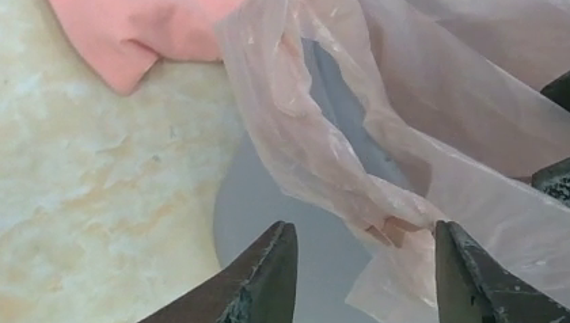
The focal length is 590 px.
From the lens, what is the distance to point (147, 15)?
1.497 feet

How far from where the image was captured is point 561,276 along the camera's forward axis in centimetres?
18.2

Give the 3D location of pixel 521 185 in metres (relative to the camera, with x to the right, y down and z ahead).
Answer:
(0.072, 0.007, 0.170)

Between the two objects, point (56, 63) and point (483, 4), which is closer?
point (483, 4)

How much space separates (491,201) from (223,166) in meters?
0.321

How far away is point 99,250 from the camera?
420mm

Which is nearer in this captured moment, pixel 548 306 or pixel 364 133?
pixel 548 306

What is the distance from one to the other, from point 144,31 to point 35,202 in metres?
0.144

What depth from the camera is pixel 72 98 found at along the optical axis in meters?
0.456

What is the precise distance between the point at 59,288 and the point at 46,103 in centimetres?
13.4

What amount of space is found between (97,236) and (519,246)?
31.9 centimetres

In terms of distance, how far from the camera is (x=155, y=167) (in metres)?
0.456

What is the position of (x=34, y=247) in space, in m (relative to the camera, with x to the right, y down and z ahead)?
(-0.161, 0.056, 0.408)

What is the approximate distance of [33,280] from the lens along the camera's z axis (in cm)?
40.0

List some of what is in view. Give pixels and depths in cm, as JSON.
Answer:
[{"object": "trash bag", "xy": [486, 12], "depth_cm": 19.7}]

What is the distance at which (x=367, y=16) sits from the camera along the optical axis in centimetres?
19.0

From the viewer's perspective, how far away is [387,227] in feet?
0.554

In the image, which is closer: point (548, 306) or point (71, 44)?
point (548, 306)
